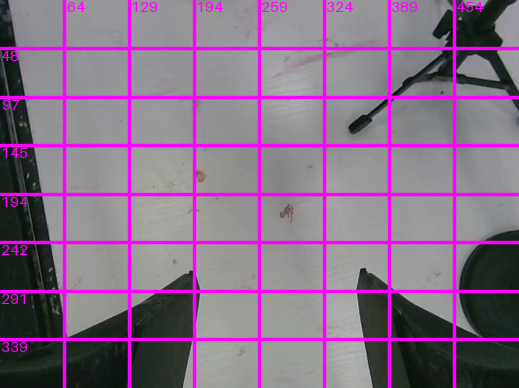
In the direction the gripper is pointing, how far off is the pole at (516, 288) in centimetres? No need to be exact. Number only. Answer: 10
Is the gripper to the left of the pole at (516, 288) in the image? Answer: yep
